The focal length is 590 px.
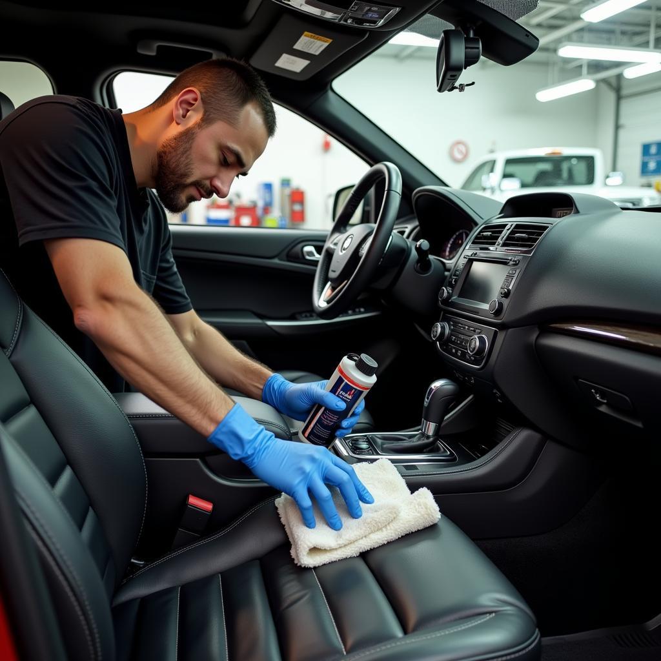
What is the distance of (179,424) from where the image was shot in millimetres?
1007

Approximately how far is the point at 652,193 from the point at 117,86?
549 cm

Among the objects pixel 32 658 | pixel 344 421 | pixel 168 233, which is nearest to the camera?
pixel 32 658

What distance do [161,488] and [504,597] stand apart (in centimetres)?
58

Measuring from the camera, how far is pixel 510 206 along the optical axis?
1504 mm

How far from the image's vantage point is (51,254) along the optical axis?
0.93 metres

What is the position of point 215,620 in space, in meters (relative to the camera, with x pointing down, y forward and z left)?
(0.39, 0.79, 0.15)

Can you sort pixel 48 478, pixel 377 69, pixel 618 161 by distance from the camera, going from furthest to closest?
pixel 618 161 > pixel 377 69 > pixel 48 478

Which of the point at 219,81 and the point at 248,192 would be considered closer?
the point at 219,81

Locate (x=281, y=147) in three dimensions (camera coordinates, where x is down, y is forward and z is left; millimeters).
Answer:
(-2446, 7871, 660)

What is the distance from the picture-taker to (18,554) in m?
0.49

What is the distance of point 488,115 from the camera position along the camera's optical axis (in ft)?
29.5

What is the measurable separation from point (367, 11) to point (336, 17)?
81 mm

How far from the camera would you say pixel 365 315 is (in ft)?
6.90

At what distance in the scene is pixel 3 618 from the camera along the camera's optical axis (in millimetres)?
487

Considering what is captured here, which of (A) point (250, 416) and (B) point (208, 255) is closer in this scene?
(A) point (250, 416)

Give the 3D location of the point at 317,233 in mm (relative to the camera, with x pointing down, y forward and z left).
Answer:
(-379, 2295, 52)

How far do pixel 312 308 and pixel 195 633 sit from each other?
155 centimetres

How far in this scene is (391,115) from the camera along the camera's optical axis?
8453mm

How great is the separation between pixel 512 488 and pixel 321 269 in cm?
83

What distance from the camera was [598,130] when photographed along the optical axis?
31.5 ft

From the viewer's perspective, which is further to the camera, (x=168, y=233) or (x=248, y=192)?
(x=248, y=192)

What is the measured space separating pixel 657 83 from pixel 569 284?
8.82m
